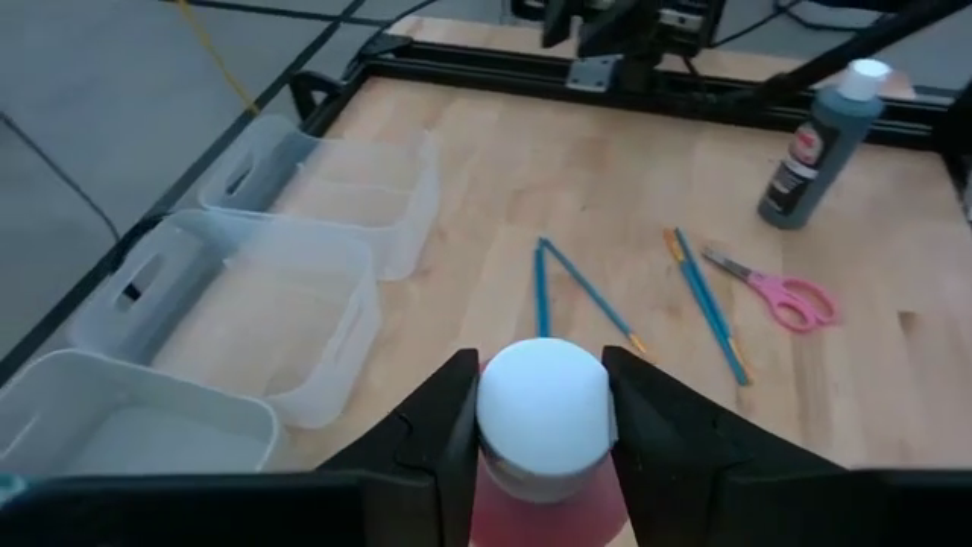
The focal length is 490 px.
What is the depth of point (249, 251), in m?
0.472
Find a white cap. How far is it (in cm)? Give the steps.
Position in the image: (866, 76)
Endpoints: (852, 99), (875, 60)
Span in pixels = √((875 − 852)² + (99 − 60)²) = 45 px
True span ≈ 3.4 cm
Depth = focal length × true span ÷ span in pixels = 490 × 3.4 ÷ 45 = 37.0 cm
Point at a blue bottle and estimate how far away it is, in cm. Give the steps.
Position in the image: (848, 105)
Endpoints: (802, 126), (848, 158)
Span in pixels = √((848 − 802)² + (158 − 126)²) = 56 px
True span ≈ 4.9 cm
Depth = focal length × true span ÷ span in pixels = 490 × 4.9 ÷ 56 = 42.9 cm
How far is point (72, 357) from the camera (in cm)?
34.4
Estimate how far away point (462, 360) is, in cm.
9.8
